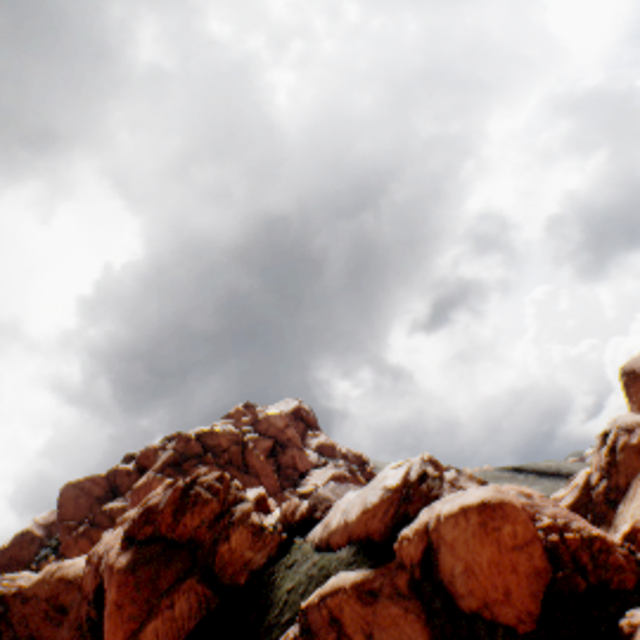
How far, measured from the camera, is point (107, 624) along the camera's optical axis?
2005 inches

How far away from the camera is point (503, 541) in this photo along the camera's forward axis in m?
33.4

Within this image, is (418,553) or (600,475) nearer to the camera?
(418,553)

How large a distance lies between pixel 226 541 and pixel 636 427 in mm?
42000

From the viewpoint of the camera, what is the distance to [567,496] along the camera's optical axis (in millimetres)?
83536

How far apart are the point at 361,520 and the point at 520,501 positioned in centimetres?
781

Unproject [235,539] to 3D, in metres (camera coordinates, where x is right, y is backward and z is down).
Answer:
(-5.32, -48.64, 12.62)

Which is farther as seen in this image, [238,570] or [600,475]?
[600,475]

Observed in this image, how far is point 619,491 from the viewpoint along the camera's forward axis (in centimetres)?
7316

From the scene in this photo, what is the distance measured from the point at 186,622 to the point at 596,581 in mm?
25668

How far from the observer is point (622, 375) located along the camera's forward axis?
7820 cm

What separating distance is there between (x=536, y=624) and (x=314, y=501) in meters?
19.9

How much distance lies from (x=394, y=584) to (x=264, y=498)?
31.6 meters

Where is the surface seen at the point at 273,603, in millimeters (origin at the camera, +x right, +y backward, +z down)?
(-2685, -43576, 14463)

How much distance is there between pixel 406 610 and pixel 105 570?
88.4ft

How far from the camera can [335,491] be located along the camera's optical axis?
1976 inches

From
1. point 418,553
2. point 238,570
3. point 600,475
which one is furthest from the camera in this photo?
point 600,475

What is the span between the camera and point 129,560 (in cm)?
5097

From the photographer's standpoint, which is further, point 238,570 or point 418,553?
point 238,570

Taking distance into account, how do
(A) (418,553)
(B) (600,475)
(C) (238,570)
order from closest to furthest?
(A) (418,553)
(C) (238,570)
(B) (600,475)

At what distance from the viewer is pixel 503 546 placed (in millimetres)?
33310

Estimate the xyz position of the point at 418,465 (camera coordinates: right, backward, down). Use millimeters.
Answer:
(4933, -41796, 7082)

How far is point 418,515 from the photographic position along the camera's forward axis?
3916 centimetres
